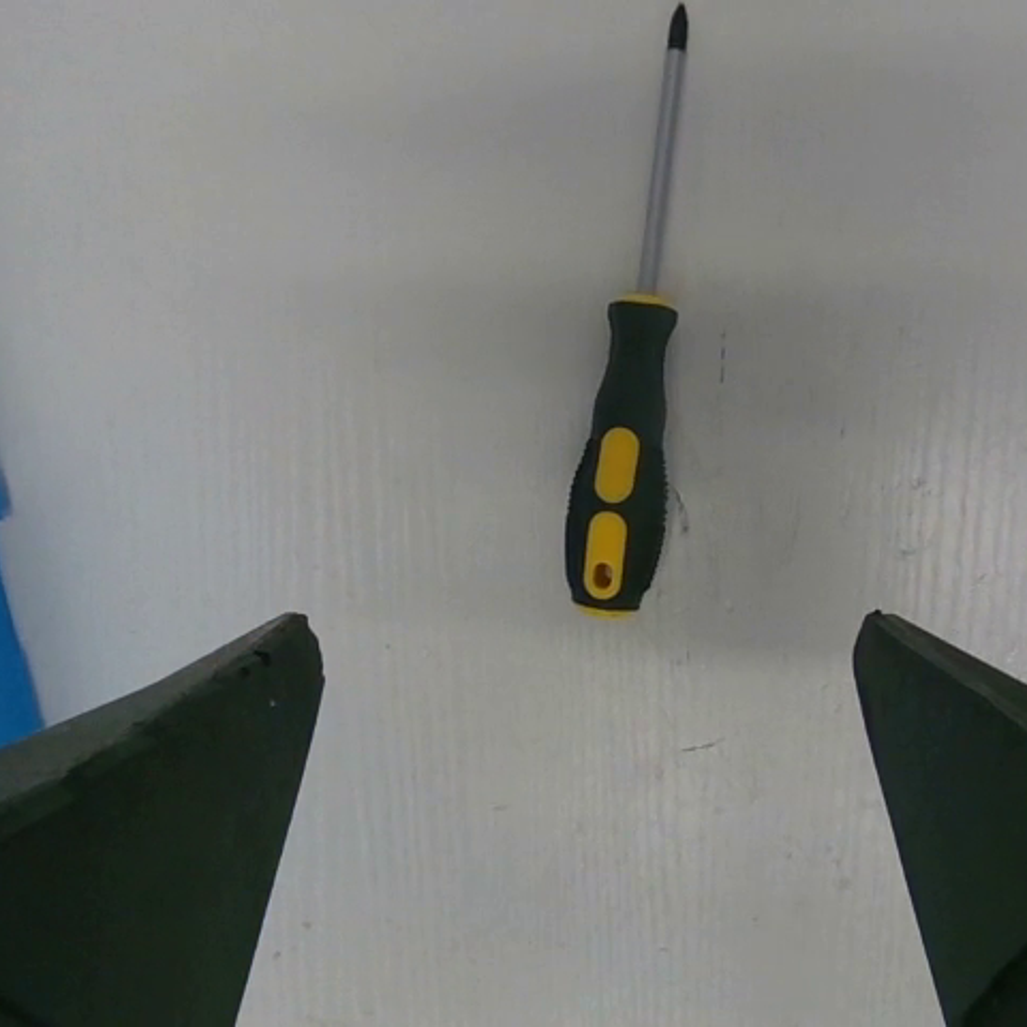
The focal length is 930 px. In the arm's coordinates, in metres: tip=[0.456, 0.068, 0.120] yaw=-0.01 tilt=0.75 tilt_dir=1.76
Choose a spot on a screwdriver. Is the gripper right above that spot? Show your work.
Screwdriver: pixel (619, 482)
Where the gripper would land: (658, 540)
Gap right in the image ≈ -0.009 m
Gap up in the image ≈ 0.015 m
Image right, in the arm's axes = (cos(yaw), sin(yaw)) = (cos(-0.01), sin(-0.01)) = (1.000, -0.010)
Image up, in the arm's axes = (-sin(yaw), cos(yaw)) = (0.010, 1.000)
Move = gap right × image right + gap up × image up = -0.009 × (1.000, -0.010) + 0.015 × (0.010, 1.000) = (-0.009, 0.015) m
Target = tip + move = (0.456, 0.068) + (-0.009, 0.015) = (0.447, 0.083) m
Length of the move = √((-0.009)² + 0.015²) = 0.017 m
Lined up (within 0.02 m)? 0.017 < 0.02, so yes
